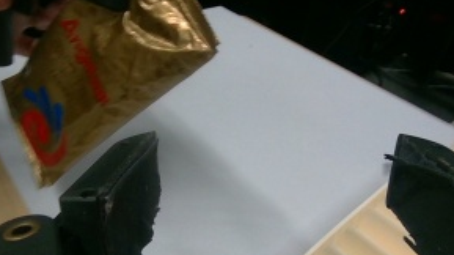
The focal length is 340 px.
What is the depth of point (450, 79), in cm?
202.4
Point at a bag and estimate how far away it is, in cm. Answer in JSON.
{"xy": [95, 70], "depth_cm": 22.8}
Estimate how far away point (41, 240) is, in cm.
6.0
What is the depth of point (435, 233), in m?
0.082
